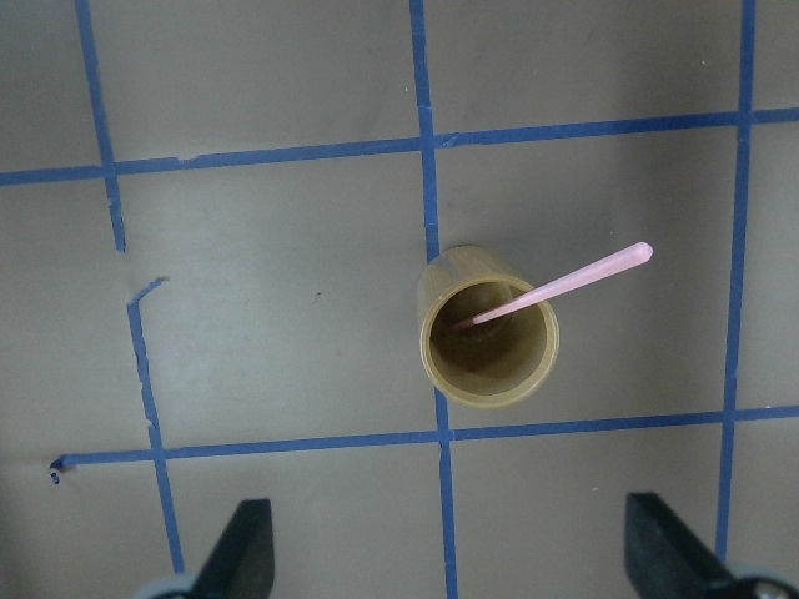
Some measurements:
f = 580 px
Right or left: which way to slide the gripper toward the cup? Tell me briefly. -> The cup lies to the gripper's right.
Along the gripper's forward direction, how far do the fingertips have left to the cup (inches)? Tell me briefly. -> Along the gripper's pointing direction, the cup lies ahead of the fingertips by 9.4 inches.
